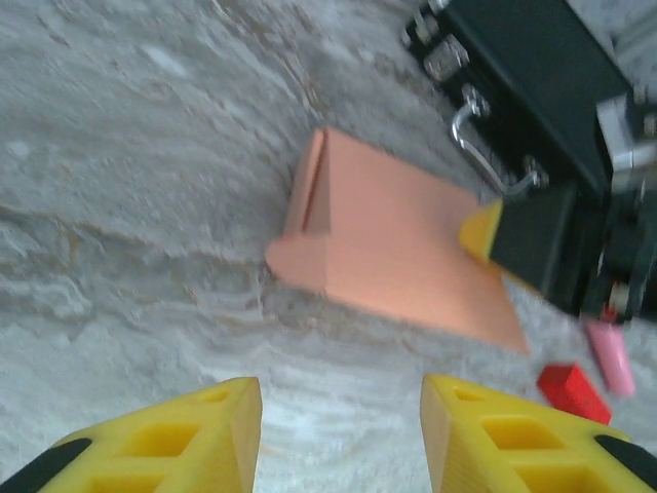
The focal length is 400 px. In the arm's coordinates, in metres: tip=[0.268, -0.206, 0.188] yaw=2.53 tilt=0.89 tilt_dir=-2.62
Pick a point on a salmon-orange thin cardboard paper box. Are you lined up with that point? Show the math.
Salmon-orange thin cardboard paper box: pixel (368, 240)
Going straight down, the gripper lands at: (203, 392)
Gap right in the image ≈ 0.071 m
Gap up in the image ≈ 0.083 m
Image right, in the arm's axes = (cos(yaw), sin(yaw)) = (cos(2.53), sin(2.53)) = (-0.819, 0.574)
Image up, in the arm's axes = (-sin(yaw), cos(yaw)) = (-0.574, -0.819)
Move = gap right · image right + gap up · image up = 0.071 · (-0.819, 0.574) + 0.083 · (-0.574, -0.819) = (-0.106, -0.027) m
New position = tip + move = (0.268, -0.206) + (-0.106, -0.027) = (0.162, -0.233) m
Distance to move = √((-0.106)² + (-0.027)²) = 0.109 m
Lined up (within 0.02 m)? 0.109 ≥ 0.02, so no
